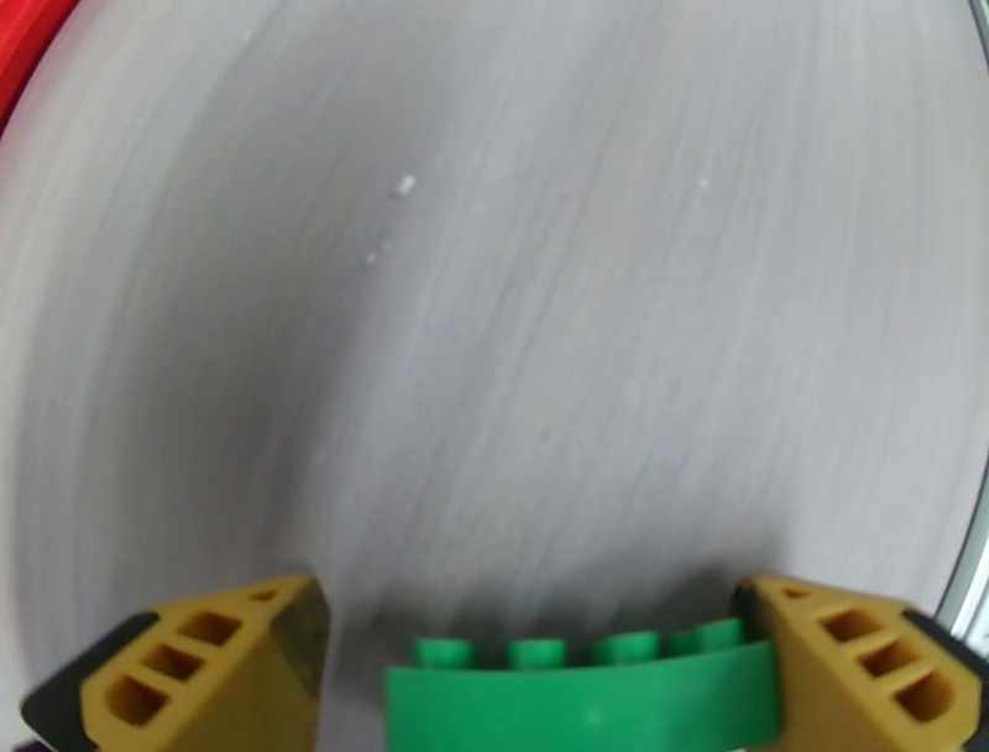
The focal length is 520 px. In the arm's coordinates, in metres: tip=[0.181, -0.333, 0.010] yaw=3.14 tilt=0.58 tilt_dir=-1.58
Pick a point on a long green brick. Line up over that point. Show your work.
Long green brick: at (580, 700)
Spot straight below the gripper: (529, 614)
Error right in the image: about 0.006 m
Error up in the image: about -0.004 m
Image right, in the arm's axes = (cos(yaw), sin(yaw)) = (cos(3.14), sin(3.14)) = (-1.000, 0.002)
Image up, in the arm's axes = (-sin(yaw), cos(yaw)) = (-0.002, -1.000)
Move = error right * image right + error up * image up = 0.006 * (-1.000, 0.002) + (-0.004) * (-0.002, -1.000) = (-0.006, 0.004) m
Target = tip + move = (0.181, -0.333) + (-0.006, 0.004) = (0.175, -0.329) m
Distance to move = sqrt((-0.006)^2 + 0.004^2) = 0.007 m
Lined up before moving (within 0.02 m)? 0.007 < 0.02, so yes
